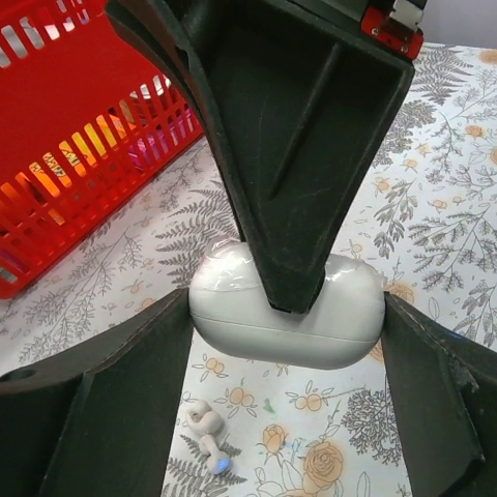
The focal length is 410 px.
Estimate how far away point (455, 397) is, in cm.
8.3
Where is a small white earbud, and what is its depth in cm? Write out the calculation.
Location: (217, 463)
Edges: (205, 436), (222, 471)
Apparent span = sqrt((222 - 205)^2 + (471 - 436)^2) = 39 px
Actual span: about 2.6 cm
Depth = focal length * actual span / apparent span = 410 * 2.6 / 39 = 27.3 cm
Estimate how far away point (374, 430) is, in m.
0.29
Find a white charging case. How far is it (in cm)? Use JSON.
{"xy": [235, 320], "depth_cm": 13.1}
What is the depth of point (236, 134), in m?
0.12
